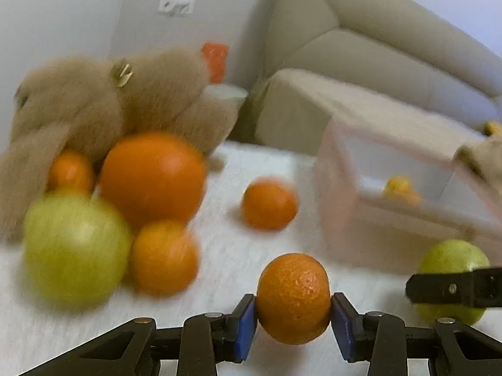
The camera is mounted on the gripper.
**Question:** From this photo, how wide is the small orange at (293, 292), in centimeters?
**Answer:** 3.2 cm

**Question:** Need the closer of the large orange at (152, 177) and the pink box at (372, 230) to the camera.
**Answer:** the large orange

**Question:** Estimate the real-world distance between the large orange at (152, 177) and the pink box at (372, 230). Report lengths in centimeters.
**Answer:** 15.9 cm

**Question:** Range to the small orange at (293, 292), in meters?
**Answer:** 0.132 m

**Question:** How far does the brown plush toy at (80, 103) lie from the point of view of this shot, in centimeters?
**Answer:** 19.3 cm

